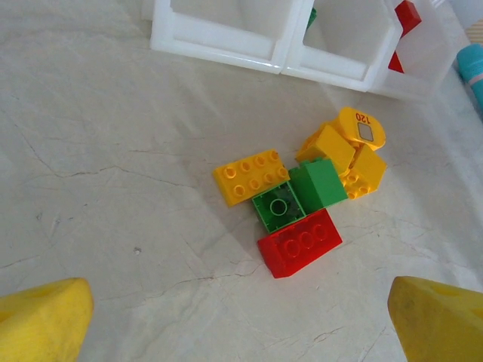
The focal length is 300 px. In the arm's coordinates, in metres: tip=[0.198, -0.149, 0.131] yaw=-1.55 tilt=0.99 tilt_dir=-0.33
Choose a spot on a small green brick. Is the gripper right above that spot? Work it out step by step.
Small green brick: at (277, 205)
Spot straight below the gripper: (154, 309)
Gap right in the picture: about 0.084 m
Gap up in the picture: about 0.076 m
Picture right, in the arm's axes = (cos(yaw), sin(yaw)) = (cos(-1.55), sin(-1.55)) = (0.021, -1.000)
Picture up, in the arm's axes = (-sin(yaw), cos(yaw)) = (1.000, 0.021)
Move = gap right * picture right + gap up * picture up = 0.084 * (0.021, -1.000) + 0.076 * (1.000, 0.021) = (0.078, -0.082) m
New position = tip + move = (0.198, -0.149) + (0.078, -0.082) = (0.276, -0.231) m
Distance to move = sqrt(0.078^2 + (-0.082)^2) = 0.113 m
Lined up (within 0.02 m)? 0.113 >= 0.02, so no
